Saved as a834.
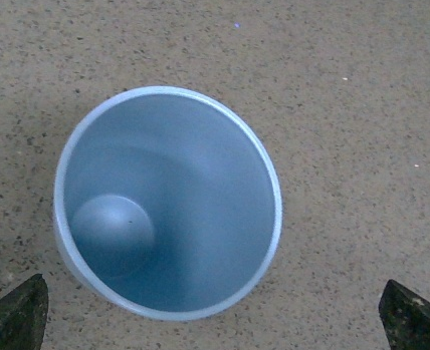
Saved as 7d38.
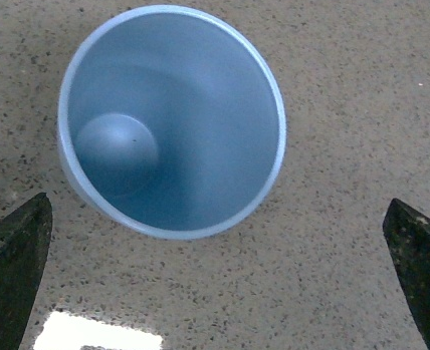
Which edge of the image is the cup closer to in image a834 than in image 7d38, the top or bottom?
bottom
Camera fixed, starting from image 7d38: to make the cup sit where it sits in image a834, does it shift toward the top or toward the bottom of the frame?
toward the bottom
